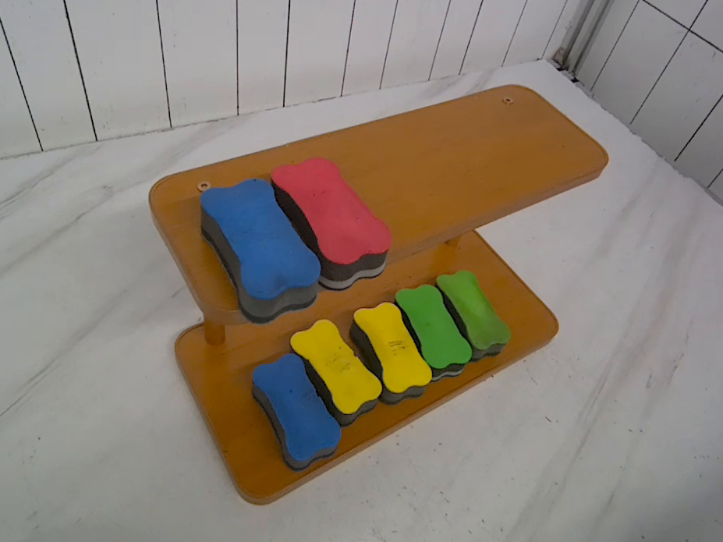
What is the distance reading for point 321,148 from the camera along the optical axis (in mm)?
317

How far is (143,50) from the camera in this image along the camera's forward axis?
0.492 meters

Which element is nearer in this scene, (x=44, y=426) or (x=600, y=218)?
(x=44, y=426)

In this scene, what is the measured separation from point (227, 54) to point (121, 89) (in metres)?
0.112

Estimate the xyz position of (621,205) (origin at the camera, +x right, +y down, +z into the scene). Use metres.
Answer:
(0.276, -0.063, 0.598)

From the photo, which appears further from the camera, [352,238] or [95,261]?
[95,261]

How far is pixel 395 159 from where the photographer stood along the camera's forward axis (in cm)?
32.5

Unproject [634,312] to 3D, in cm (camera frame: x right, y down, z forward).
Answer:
(24.4, 3.7, 49.7)

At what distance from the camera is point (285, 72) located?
0.602 meters

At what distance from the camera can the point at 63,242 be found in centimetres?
41.6

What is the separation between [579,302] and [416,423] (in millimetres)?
206

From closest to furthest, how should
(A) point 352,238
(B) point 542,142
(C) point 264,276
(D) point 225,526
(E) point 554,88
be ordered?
(C) point 264,276 → (A) point 352,238 → (D) point 225,526 → (B) point 542,142 → (E) point 554,88

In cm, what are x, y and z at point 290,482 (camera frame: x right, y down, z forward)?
(-4.5, 12.6, 32.3)

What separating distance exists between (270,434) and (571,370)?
0.251m

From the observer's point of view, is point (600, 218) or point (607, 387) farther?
point (600, 218)

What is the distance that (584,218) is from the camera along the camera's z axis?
1.872 feet

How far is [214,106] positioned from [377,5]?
214 millimetres

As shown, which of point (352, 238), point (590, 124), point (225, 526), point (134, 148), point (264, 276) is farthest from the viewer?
point (590, 124)

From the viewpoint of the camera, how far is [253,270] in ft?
0.737

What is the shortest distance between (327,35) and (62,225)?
347 millimetres

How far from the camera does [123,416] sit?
1.099 ft

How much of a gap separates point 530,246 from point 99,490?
1.370ft

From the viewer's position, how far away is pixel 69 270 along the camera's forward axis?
399 mm
